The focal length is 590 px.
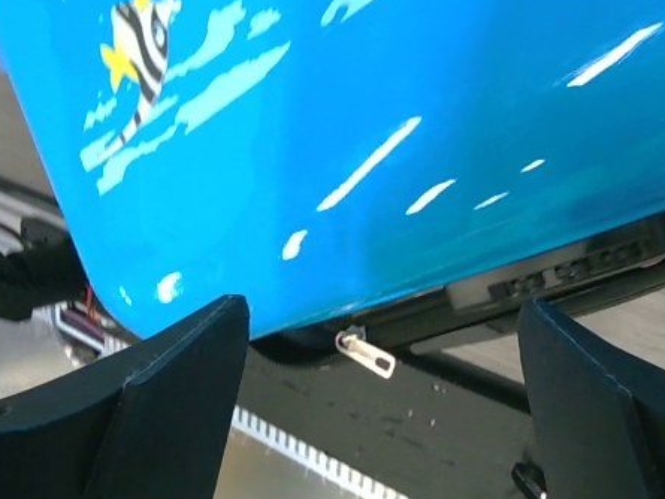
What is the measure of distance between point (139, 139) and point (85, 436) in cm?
16.9

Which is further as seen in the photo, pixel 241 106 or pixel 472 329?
pixel 472 329

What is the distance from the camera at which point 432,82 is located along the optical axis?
155mm

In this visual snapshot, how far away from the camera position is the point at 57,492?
0.069 m

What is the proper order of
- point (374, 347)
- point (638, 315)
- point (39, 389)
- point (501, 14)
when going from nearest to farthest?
point (39, 389), point (501, 14), point (374, 347), point (638, 315)

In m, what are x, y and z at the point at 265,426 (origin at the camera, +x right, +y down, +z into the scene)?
(-0.058, 0.156, 0.529)

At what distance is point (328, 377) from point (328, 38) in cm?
34.9

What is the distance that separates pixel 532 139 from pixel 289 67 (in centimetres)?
7.8

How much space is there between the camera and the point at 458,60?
15.1 cm

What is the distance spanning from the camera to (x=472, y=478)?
16.33 inches

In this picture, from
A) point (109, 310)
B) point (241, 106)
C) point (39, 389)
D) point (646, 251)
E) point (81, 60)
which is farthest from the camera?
point (109, 310)

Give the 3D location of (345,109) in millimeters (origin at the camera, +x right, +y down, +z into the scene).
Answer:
(4, -41, 173)

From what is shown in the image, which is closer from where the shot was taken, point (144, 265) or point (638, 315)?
point (144, 265)

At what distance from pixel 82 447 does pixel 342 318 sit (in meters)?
0.234

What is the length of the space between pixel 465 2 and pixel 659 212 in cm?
8.0

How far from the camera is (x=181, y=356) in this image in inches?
4.13

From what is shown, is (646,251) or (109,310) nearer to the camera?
(646,251)

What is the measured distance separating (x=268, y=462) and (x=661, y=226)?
450mm

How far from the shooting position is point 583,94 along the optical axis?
13.8cm

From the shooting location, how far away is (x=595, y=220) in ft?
0.513

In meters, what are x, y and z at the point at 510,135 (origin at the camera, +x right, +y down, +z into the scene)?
(0.047, -0.030, 0.151)

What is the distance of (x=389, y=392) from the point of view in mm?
445

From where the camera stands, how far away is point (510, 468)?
396 millimetres
